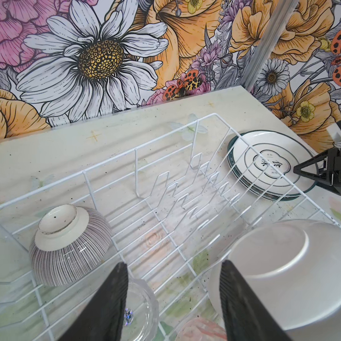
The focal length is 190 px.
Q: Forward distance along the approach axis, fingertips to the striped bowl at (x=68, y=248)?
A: Close to 11.6 cm.
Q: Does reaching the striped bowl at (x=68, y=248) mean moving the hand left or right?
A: Left, no doubt.
